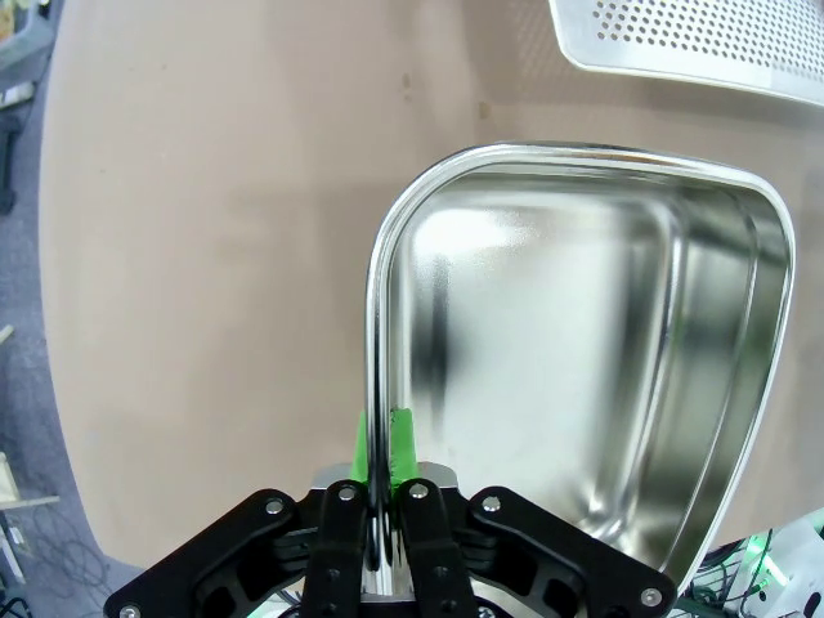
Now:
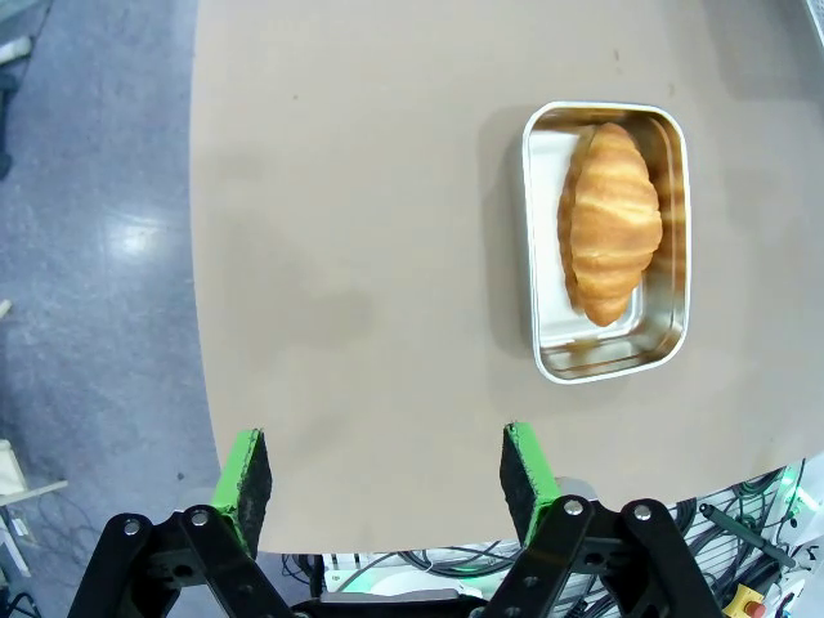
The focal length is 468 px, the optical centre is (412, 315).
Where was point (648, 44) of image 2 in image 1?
[451, 62]
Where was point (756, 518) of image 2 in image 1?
[716, 590]
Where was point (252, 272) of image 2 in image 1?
[81, 320]
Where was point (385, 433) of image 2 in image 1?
[190, 471]
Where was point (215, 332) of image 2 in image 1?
[61, 368]
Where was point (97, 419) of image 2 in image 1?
hidden
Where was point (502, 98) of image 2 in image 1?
[271, 151]
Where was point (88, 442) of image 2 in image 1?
hidden
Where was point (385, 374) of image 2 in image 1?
[182, 416]
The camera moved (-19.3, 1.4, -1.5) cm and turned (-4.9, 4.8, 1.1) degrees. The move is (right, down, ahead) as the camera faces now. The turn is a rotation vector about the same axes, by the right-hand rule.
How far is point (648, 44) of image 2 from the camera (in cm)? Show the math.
Match in image 1: (451, 62)
Lens distortion: too large to triangulate
Estimated depth ≈ 30.3 cm
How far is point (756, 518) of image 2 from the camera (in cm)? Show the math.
Match in image 1: (716, 590)
Lens distortion: too large to triangulate
Estimated depth ≈ 67.0 cm
